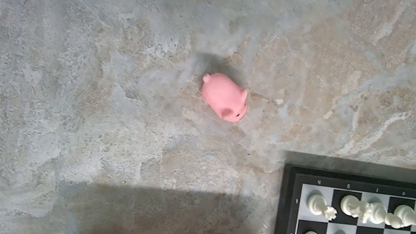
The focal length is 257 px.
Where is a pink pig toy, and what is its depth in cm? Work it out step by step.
Pixel: (225, 96)
Edges: (203, 83), (247, 112)
Span in pixels = sqrt((247 - 203)^2 + (112 - 83)^2) = 53 px
True span: about 4.5 cm
Depth = focal length * true span / span in pixels = 257 * 4.5 / 53 = 21.8 cm
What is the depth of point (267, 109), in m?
0.25
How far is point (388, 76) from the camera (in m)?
0.27
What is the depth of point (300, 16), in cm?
25.3
